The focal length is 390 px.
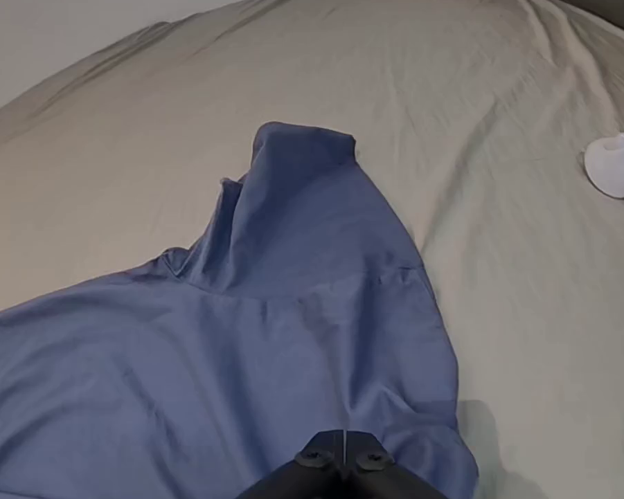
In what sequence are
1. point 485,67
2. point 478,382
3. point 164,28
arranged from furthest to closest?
point 164,28 → point 485,67 → point 478,382

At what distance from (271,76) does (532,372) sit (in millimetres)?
572

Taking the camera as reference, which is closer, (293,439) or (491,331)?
(293,439)

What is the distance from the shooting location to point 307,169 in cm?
37.3

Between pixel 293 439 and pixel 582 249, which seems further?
pixel 582 249

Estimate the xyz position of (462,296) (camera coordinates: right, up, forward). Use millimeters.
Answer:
(113, -35, 280)

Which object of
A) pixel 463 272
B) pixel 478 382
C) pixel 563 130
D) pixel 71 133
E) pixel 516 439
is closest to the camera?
pixel 516 439

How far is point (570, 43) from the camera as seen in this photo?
1.679 ft

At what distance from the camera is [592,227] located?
0.948 feet

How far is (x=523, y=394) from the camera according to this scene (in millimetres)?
221

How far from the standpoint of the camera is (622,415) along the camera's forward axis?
18.9 centimetres

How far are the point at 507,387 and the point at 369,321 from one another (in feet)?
0.349

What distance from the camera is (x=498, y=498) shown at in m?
0.184

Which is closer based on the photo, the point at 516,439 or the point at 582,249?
the point at 516,439

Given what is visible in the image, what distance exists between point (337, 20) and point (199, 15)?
60.1 centimetres

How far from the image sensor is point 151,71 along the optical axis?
0.812 metres

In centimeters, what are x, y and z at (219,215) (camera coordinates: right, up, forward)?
(-8.7, 3.2, 36.3)

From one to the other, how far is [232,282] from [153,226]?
153 mm

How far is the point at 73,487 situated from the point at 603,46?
0.920m

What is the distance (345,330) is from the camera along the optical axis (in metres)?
0.269

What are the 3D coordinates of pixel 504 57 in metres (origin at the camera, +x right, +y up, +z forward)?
(0.292, 0.304, 0.517)

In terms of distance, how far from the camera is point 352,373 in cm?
24.5

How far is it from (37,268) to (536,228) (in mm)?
568
